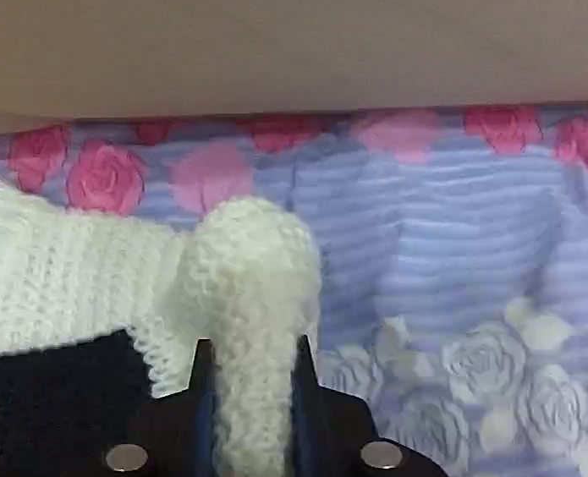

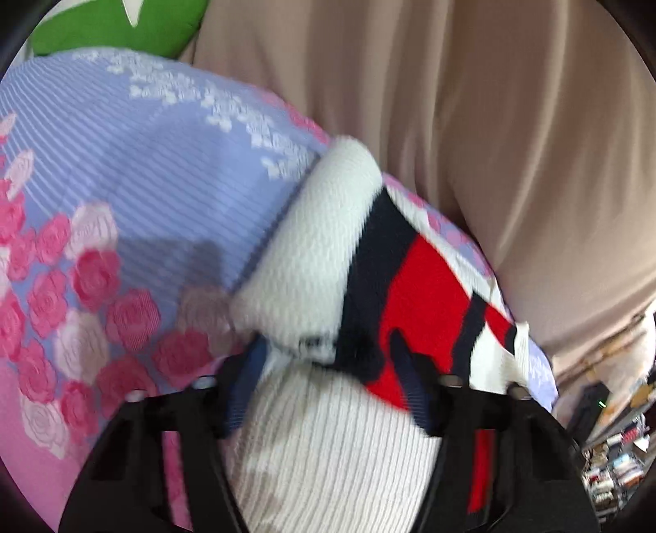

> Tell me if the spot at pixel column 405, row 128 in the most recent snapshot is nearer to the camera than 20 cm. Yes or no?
No.
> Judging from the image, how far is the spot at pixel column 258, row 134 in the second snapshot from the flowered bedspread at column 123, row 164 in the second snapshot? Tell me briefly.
About 10.8 cm, straight-line.
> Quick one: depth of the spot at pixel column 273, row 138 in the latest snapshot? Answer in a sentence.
The spot at pixel column 273, row 138 in the latest snapshot sits about 18.7 cm away.
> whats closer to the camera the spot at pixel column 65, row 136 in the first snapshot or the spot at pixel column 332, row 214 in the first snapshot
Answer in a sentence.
Pretty sure it's the spot at pixel column 332, row 214 in the first snapshot.
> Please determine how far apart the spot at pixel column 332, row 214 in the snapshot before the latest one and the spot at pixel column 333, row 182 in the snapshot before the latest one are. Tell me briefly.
Roughly 1.1 cm.
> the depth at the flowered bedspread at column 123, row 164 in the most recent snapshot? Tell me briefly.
11.0 cm.
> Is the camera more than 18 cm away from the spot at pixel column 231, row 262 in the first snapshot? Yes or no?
No.
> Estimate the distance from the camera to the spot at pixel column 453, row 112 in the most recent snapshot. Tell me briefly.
Around 23.1 cm.
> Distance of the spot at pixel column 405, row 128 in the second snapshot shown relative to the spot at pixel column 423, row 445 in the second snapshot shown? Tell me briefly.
Best guess: 34.6 cm.
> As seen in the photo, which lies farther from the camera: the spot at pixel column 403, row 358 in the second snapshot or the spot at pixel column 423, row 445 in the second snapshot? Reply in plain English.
Looks like the spot at pixel column 423, row 445 in the second snapshot.
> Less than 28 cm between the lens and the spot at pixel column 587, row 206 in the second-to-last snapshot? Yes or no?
Yes.
